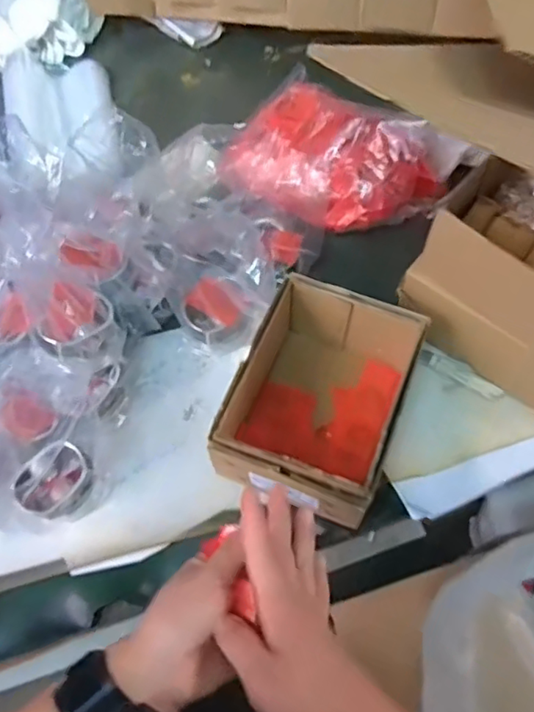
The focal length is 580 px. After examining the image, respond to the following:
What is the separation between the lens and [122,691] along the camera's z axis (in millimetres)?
337

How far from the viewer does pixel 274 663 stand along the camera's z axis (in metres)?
0.326

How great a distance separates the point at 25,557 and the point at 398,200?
555 millimetres

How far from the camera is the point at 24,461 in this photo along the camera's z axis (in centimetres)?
56.8

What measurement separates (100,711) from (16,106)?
76.9 cm

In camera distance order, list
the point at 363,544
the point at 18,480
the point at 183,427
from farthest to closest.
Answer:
1. the point at 363,544
2. the point at 183,427
3. the point at 18,480

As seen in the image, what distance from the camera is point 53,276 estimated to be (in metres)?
0.558

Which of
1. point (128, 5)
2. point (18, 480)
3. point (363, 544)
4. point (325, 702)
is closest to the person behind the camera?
point (325, 702)

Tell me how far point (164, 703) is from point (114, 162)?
1.765ft

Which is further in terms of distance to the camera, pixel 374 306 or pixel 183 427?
pixel 183 427

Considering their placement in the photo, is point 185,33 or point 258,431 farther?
point 185,33

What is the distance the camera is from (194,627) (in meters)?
0.358

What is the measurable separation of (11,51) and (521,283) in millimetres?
740

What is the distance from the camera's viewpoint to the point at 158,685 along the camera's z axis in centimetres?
34.2

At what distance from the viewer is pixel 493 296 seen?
526 millimetres

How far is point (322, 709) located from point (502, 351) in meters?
0.368

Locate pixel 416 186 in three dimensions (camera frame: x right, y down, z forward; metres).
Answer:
(0.169, -0.190, 0.670)

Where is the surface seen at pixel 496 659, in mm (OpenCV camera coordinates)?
(224, 296, 542)

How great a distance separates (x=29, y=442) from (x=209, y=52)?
0.594m

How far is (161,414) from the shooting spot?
2.085 ft

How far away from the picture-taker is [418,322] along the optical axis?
1.820 feet

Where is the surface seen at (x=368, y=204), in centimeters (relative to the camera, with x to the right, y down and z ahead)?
(11.7, -17.3, 68.3)

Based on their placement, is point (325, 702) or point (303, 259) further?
point (303, 259)
